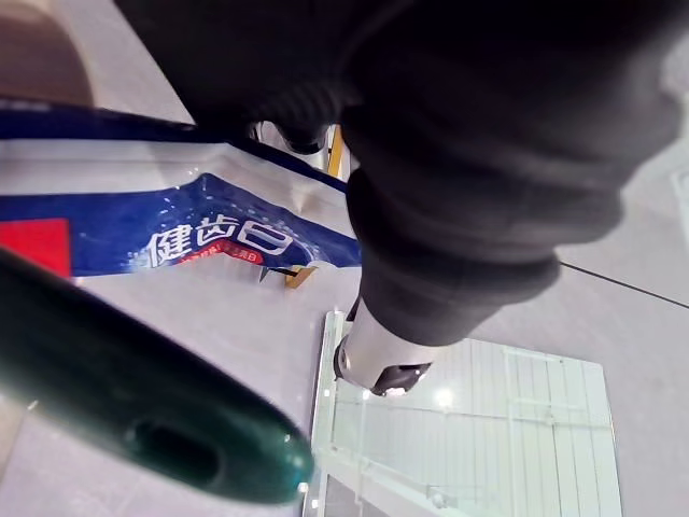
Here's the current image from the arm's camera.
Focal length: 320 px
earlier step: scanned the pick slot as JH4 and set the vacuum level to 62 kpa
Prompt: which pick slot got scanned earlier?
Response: the pick slot scanned earlier was JH4.

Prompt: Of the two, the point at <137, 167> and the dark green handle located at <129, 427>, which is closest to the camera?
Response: the dark green handle located at <129, 427>

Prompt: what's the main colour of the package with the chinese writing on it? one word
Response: blue

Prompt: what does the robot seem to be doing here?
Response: picking up packaged items

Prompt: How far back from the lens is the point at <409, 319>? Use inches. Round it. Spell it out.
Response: four inches

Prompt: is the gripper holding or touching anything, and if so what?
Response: it looks close to a shiny printed package, but it's not clear from this view whether it's actually touching it.

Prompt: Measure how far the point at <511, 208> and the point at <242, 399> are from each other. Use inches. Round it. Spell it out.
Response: three inches

